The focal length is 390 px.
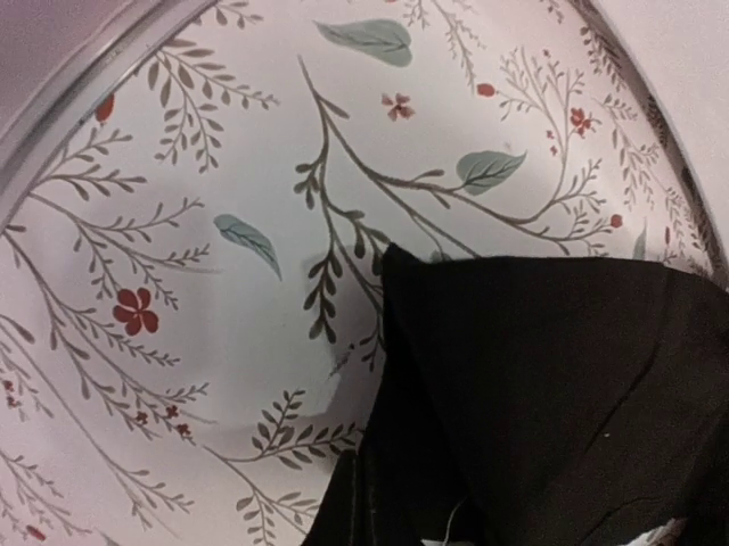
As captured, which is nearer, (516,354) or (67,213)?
(67,213)

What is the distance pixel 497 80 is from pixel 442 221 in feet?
0.20

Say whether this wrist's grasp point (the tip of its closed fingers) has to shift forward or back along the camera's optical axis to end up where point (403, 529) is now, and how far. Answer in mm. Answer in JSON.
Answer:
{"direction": "back", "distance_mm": 35}

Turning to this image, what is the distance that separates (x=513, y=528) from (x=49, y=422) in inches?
7.01

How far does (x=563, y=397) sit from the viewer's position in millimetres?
135

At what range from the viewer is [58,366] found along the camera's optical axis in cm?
9.0

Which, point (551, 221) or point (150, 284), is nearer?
point (150, 284)

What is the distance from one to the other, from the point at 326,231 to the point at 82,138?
82 mm

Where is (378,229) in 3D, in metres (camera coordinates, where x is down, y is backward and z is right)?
(-0.012, -0.117, 0.005)

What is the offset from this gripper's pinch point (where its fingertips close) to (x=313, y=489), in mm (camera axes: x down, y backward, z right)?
(20, -18, -16)

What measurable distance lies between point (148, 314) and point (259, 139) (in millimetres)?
60

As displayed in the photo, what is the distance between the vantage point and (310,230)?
0.367 feet

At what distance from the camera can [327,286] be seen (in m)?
0.11

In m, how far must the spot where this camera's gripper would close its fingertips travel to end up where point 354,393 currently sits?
0.03

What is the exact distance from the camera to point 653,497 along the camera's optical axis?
15.9 cm

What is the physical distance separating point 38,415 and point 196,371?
0.194 ft

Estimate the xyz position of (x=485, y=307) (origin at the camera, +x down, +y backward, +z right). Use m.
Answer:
(0.013, -0.125, 0.042)

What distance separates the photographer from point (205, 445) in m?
0.10

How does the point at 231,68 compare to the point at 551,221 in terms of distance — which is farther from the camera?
the point at 551,221

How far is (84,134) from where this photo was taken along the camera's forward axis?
9.2 centimetres

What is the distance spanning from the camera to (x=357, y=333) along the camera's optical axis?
11.6 centimetres

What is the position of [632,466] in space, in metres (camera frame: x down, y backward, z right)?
(0.105, -0.151, 0.143)

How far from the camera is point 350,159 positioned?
0.12 m

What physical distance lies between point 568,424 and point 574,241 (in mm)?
76

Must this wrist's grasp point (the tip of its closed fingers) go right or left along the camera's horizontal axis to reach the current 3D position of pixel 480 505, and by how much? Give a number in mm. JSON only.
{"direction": "right", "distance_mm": 45}
